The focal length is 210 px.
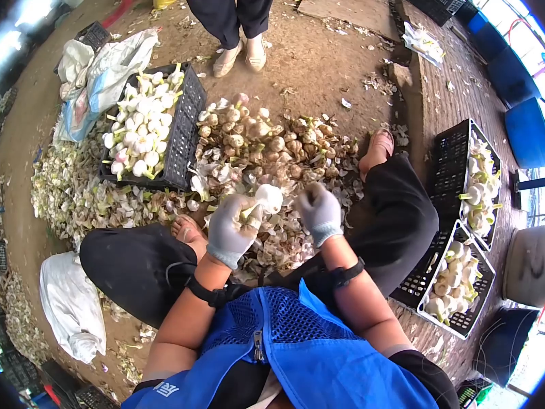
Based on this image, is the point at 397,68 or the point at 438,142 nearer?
the point at 438,142

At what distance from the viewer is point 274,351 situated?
0.189m

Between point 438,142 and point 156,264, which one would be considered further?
point 438,142

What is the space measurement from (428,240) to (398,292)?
28.7cm

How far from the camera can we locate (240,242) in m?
0.333

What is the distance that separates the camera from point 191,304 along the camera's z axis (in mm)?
311

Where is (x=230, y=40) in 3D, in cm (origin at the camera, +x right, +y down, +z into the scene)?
(-16.9, -65.3, 63.5)

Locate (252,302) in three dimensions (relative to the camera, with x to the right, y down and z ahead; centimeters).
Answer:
(-3.0, 15.0, 29.6)

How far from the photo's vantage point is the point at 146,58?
0.735 metres

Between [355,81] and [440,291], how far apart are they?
0.957m

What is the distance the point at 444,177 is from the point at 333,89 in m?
0.603

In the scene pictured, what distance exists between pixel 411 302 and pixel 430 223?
0.276 m

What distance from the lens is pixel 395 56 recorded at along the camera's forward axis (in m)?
0.895

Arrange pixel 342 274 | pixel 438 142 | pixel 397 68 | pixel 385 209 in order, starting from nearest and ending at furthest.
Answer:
pixel 342 274
pixel 385 209
pixel 438 142
pixel 397 68

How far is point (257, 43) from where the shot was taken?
733 mm

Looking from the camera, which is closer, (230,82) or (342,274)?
(342,274)

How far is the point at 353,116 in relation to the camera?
808 mm

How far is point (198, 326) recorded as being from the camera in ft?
0.972

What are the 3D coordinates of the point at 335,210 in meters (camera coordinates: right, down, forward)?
(0.121, 0.012, 0.392)

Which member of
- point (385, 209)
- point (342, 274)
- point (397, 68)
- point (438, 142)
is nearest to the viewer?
point (342, 274)

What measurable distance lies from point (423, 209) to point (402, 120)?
69.9 centimetres

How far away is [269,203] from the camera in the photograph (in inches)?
14.38

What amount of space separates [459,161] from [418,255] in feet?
1.606
